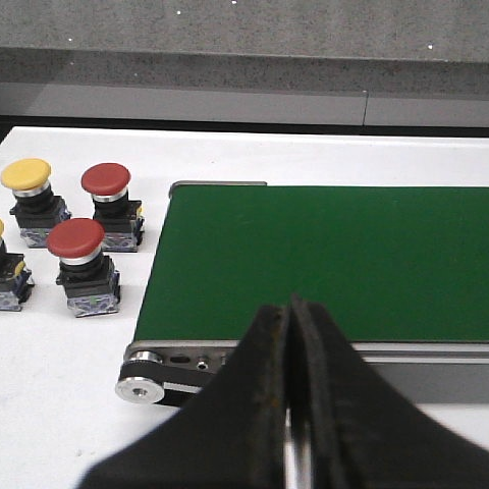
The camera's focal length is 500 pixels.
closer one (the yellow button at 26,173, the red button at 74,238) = the red button
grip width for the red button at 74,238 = 3.7 centimeters
